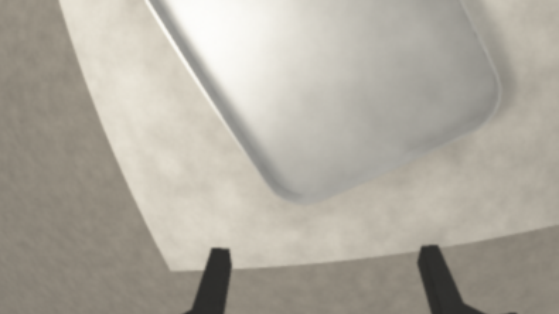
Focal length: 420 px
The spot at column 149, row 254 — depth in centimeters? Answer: 148.7
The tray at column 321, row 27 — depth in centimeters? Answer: 37.1
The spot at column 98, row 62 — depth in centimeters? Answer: 45.3
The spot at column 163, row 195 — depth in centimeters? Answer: 51.3
